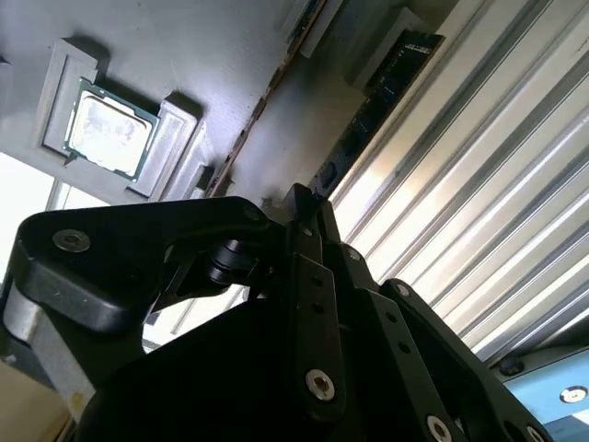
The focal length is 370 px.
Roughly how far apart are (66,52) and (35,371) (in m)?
0.139

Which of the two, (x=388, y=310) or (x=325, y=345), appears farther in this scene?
(x=388, y=310)

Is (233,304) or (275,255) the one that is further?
(233,304)

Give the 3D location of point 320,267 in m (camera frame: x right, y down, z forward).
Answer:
(0.007, 0.013, 0.098)

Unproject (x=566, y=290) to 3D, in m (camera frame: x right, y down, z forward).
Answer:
(0.183, 0.047, 0.242)

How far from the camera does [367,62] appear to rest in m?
0.165

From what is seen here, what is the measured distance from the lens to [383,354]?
0.077m

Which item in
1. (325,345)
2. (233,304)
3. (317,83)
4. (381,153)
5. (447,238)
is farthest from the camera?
(233,304)

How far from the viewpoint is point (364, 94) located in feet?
0.557

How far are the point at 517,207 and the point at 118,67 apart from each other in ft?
0.738

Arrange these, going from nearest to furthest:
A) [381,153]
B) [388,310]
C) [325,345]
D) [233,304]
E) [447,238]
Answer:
1. [325,345]
2. [388,310]
3. [381,153]
4. [447,238]
5. [233,304]

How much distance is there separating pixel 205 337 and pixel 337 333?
0.027 metres

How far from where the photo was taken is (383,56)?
0.482 ft

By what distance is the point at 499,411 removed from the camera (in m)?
0.077

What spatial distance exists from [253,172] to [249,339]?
12.5 centimetres

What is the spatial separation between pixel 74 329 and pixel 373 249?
18.2 centimetres

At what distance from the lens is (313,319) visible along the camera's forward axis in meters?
0.077

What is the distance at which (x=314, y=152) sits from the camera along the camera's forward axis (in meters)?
0.186

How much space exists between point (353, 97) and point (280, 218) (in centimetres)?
8.1

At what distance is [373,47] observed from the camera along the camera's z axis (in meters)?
0.162

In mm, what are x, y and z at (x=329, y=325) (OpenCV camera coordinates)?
(8, 22, 77)

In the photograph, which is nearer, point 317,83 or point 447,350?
point 447,350

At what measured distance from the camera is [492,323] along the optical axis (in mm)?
256
